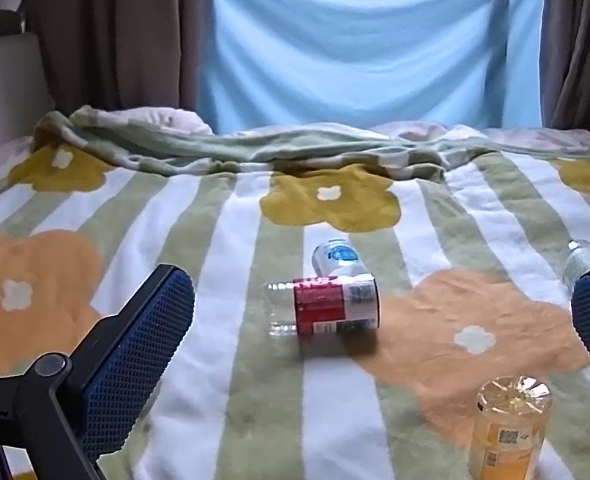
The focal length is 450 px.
- How far away from the viewer does the spot at pixel (263, 443) sit?
1) 63.6 inches
2) 14.2 inches
3) 30.1 inches
- 2
- Distance of the spot at pixel (350, 289) from the lens?
1) 19.0 inches
2) 9.0 inches
- 1
- Estimate how far the spot at pixel (350, 289) lies from the spot at pixel (164, 421) in the physical scene.
1) 9.3 inches
2) 18.5 inches
- 1
- How far off is the spot at pixel (250, 153) from whoever took this picture?
1) 72.3 inches
2) 36.0 inches
- 2
- When you look at this photo, can you tell me which of the two, the spot at pixel (135, 102) or the spot at pixel (522, 411), is positioned farther away from the camera that took it?
1) the spot at pixel (522, 411)
2) the spot at pixel (135, 102)
- 2
- Tell me how far into the scene the spot at pixel (164, 421) sits, measured from the camera.
1) 15.1 inches
2) 7.2 inches
- 1
- Has the spot at pixel (484, 59) got more than 20 inches of space between it and the camera?
1) No
2) Yes
- 2
- What is the true 3D distance from the spot at pixel (250, 153) to the spot at pixel (522, 411)?
1) 56.3 inches
2) 29.3 inches
- 2
